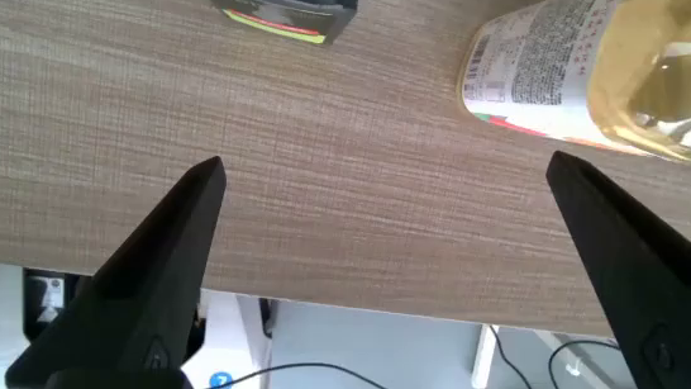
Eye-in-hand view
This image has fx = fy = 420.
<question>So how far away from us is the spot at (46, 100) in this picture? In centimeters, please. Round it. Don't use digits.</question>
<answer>Twenty-two centimetres</answer>
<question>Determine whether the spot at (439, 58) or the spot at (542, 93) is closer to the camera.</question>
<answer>The spot at (542, 93)</answer>
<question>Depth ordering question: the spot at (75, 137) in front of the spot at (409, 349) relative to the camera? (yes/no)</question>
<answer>Yes</answer>
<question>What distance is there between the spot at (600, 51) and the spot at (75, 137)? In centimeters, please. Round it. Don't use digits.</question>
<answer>Twenty-six centimetres</answer>
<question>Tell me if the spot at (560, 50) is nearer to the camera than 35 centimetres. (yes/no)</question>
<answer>Yes</answer>
